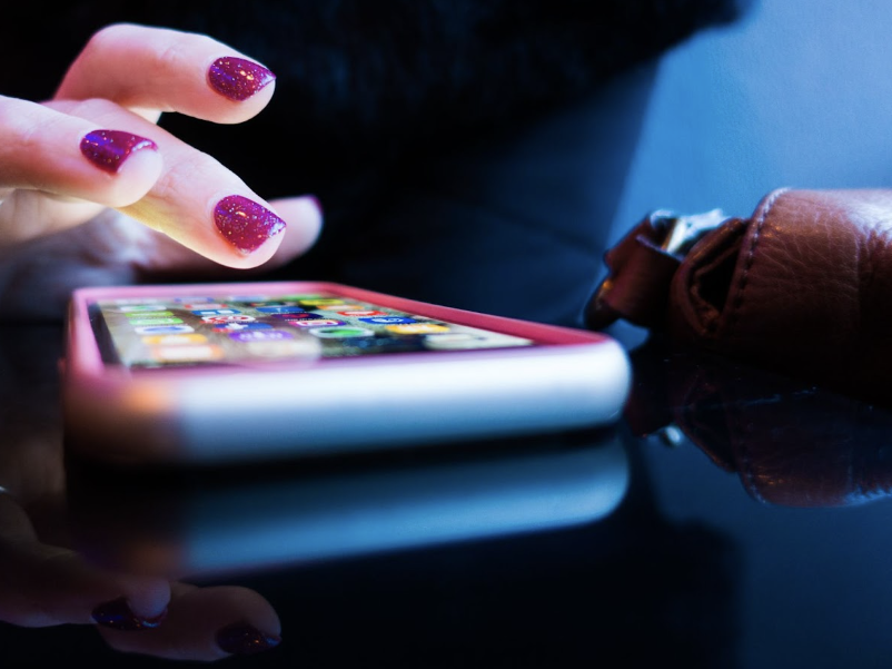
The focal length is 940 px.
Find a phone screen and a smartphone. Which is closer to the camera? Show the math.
Phone screen: at (271, 331), depth ≈ 14.7 cm
Smartphone: at (316, 372), depth ≈ 11.2 cm
Comparison: 11.2 < 14.7
Answer: smartphone
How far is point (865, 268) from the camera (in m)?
0.151
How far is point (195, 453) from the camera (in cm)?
10.9
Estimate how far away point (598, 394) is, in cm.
12.2
